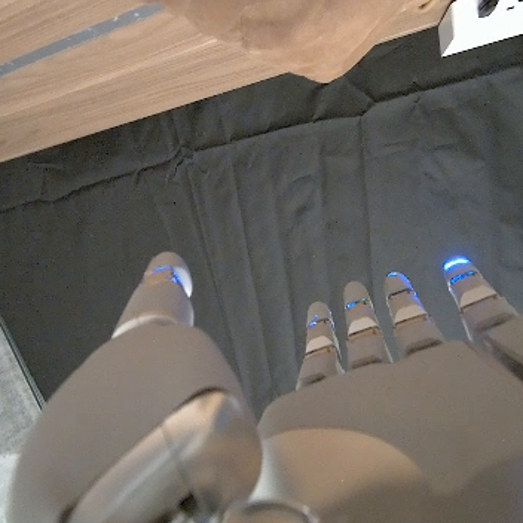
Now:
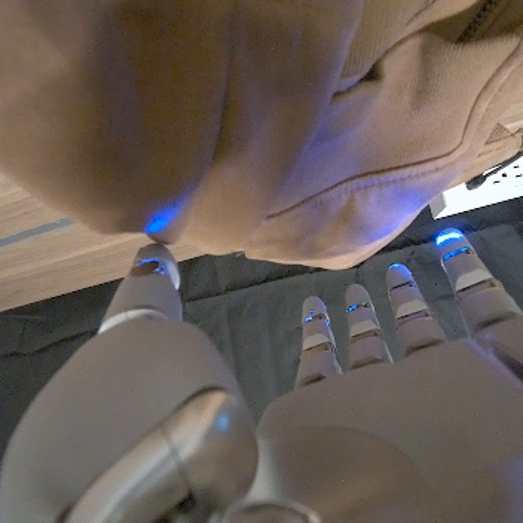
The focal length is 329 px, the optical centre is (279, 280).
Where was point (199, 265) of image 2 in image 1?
[205, 111]
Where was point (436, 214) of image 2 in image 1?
[443, 50]
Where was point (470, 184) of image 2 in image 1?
[482, 9]
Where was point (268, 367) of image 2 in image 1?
[271, 215]
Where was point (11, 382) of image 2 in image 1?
[41, 227]
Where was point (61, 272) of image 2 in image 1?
[73, 108]
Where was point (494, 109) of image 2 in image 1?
out of view
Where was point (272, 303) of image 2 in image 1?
[276, 153]
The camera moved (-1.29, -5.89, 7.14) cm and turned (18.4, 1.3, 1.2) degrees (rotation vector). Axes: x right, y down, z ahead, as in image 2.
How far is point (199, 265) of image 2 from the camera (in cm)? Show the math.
In image 1: (205, 111)
Lens distortion: small, but non-square pixels can throw off triangulation
Depth by eye ≈ 70.5 cm
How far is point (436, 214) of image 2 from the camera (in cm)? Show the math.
In image 1: (443, 50)
Lens distortion: small, but non-square pixels can throw off triangulation
Depth by eye ≈ 54.0 cm
